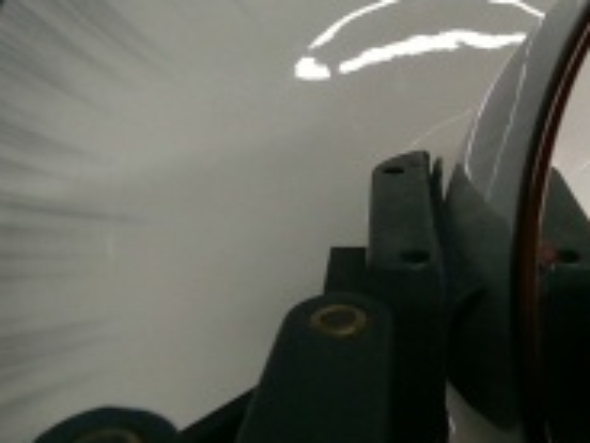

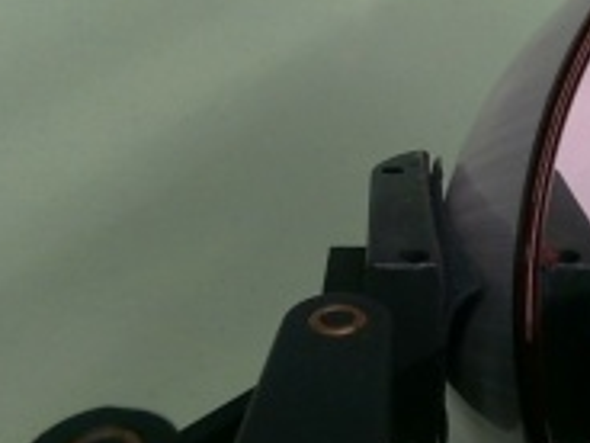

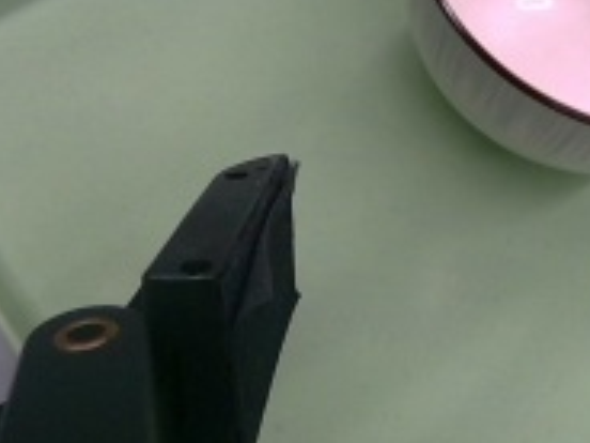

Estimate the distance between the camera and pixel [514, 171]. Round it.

Around 27 centimetres.

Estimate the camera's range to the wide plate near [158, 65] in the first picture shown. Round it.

Around 19 centimetres.

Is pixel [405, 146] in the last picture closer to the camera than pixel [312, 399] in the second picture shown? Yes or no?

No.

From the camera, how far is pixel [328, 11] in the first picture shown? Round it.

Around 20 centimetres.

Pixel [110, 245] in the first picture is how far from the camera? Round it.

Around 19 centimetres.

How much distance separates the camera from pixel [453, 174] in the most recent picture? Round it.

Around 27 centimetres.

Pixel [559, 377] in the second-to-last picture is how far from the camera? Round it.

Around 8 centimetres.

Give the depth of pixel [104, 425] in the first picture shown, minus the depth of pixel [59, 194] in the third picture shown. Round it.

-18 centimetres.

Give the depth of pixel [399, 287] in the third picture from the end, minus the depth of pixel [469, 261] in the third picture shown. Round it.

-18 centimetres.

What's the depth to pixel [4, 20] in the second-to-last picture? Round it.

Around 23 centimetres.

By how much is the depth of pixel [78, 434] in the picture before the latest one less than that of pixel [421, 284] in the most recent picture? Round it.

19 centimetres.

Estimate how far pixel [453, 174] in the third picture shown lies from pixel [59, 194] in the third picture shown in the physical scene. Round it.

Around 14 centimetres.

